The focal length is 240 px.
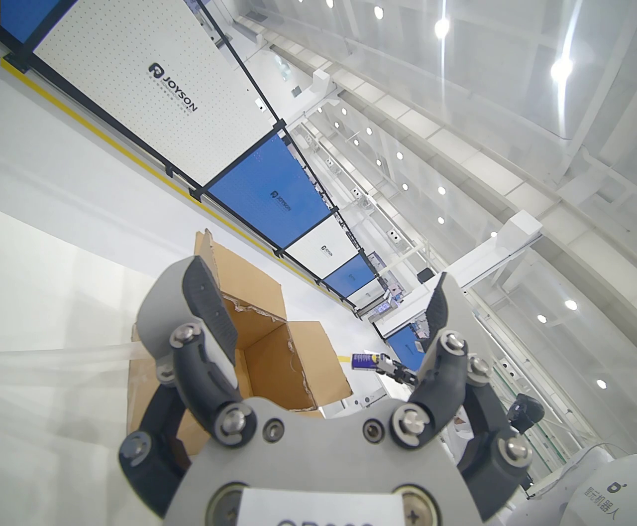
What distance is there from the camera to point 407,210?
27.079 ft

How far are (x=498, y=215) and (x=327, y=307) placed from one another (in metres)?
5.73

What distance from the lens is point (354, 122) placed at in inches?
327.47

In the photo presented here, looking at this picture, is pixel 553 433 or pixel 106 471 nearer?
pixel 106 471

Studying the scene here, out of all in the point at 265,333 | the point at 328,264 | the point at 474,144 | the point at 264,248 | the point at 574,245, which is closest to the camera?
the point at 265,333

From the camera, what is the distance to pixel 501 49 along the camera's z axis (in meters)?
4.40

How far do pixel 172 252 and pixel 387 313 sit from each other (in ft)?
20.86

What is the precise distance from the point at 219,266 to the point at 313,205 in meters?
2.97

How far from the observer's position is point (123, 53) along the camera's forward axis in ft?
4.78

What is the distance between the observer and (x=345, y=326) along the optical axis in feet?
15.94

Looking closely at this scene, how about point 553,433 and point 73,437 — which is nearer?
point 73,437

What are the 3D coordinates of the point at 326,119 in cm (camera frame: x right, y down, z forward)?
(8.9, -531.2, 863.3)

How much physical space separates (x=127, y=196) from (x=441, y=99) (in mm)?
7629

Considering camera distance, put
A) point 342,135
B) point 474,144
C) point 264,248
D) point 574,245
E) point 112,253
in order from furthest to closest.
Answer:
point 342,135
point 474,144
point 574,245
point 264,248
point 112,253

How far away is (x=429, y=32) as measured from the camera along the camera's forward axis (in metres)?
5.19

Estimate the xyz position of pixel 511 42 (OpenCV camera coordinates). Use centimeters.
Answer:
(369.7, -438.7, 418.0)

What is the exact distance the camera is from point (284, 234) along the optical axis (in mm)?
3499

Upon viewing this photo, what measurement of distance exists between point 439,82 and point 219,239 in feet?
23.07

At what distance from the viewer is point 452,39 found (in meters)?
4.99

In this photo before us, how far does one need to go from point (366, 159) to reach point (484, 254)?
5091mm

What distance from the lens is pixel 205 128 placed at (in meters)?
2.06

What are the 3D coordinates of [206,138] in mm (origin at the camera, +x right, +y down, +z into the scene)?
(-1079, -1140, 2118)

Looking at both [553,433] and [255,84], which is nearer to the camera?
[255,84]
